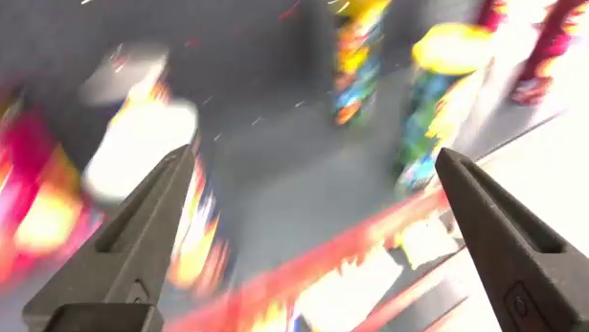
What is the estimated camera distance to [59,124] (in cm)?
47.5

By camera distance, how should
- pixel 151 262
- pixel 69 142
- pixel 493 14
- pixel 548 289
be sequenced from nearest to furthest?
pixel 548 289 < pixel 151 262 < pixel 69 142 < pixel 493 14

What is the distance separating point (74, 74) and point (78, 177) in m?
0.16

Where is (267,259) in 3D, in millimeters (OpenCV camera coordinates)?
(-32, 113, 378)

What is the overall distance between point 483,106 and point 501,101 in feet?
0.14

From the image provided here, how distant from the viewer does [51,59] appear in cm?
43.0

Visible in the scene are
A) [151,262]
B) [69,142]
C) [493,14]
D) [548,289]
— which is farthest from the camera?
[493,14]

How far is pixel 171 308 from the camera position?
1.129ft

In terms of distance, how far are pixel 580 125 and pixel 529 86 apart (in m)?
0.11

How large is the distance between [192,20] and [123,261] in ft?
1.59

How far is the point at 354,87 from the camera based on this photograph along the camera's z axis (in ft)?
1.77

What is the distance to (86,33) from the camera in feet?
1.41

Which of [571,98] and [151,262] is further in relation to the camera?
[571,98]

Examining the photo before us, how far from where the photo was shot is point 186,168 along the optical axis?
122 mm

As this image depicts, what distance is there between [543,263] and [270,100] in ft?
1.84

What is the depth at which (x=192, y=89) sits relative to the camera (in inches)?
21.11

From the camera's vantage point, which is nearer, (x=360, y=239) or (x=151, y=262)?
(x=151, y=262)

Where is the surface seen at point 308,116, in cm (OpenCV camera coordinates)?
(2.8, -8.9, 57.5)

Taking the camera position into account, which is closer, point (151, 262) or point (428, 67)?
point (151, 262)

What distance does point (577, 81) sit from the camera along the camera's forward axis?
628 millimetres

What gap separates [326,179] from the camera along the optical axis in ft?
1.52

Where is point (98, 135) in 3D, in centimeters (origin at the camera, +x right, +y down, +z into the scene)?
(-31.6, -4.9, 50.6)

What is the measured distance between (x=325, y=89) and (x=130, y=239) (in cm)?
58.9
